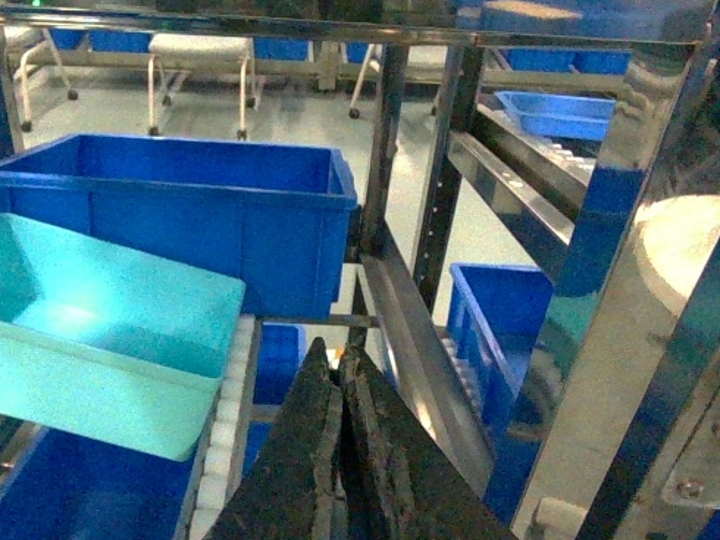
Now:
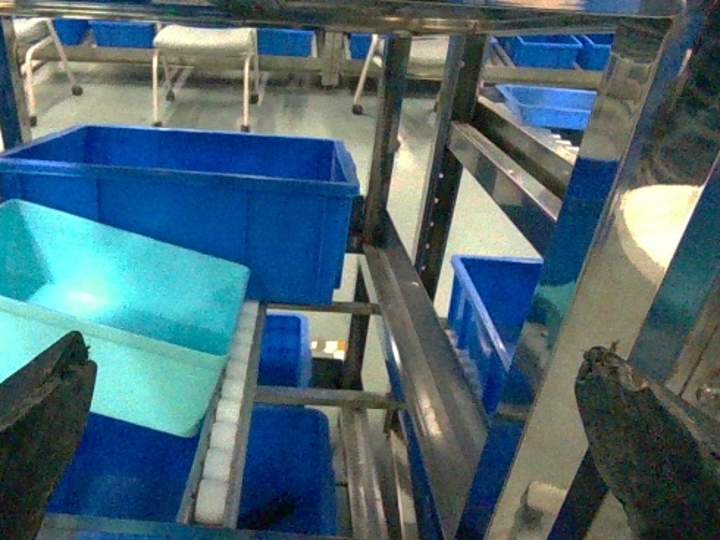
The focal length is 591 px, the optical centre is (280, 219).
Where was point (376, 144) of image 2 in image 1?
[374, 152]
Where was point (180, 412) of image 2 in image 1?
[172, 436]
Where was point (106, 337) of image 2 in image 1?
[95, 359]
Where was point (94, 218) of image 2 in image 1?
[86, 232]
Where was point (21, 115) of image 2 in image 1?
[12, 124]
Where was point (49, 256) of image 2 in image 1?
[39, 271]
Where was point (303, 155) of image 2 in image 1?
[300, 165]
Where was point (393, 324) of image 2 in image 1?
[391, 338]
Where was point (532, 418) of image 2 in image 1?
[541, 457]
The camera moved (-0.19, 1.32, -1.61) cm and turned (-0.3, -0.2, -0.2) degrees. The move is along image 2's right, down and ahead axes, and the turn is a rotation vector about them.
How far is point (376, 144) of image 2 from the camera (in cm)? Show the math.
Match in image 1: (374, 152)
Lens distortion: small
With the camera's turn undone = (374, 152) rotated by (0.3, 0.2, 0.2) degrees = (376, 149)
Parallax in y = 149 - 144 = 5 px, too small to triangulate
Estimated depth ≈ 104.0 cm
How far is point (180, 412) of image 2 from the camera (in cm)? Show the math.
Match in image 1: (172, 436)
Lens distortion: small
With the camera's turn undone = (172, 436) rotated by (0.3, 0.2, 0.2) degrees = (174, 432)
Parallax in y = 432 - 412 = 20 px
Pixels from centre = 432 - 219 = 213 px
Depth = (focal length * move down - pixels from centre * move ahead) / parallax = (591 * 1.32 - 213 * (-1.61)) / 20 = (780.12 - (-342.93)) / 20 = 1123.05 / 20 = 56.2 cm
